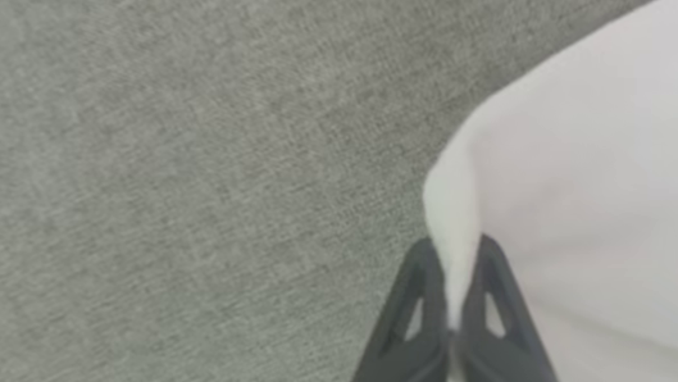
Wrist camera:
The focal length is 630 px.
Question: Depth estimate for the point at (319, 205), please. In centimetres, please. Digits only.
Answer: 14.0

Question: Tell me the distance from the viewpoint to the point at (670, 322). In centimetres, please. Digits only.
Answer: 12.1

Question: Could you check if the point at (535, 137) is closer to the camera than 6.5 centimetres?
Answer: No.

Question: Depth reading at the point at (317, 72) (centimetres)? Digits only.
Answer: 13.7

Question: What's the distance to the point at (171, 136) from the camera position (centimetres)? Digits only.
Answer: 14.8

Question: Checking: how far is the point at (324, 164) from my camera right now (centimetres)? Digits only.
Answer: 13.8

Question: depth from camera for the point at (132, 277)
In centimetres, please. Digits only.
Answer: 15.5

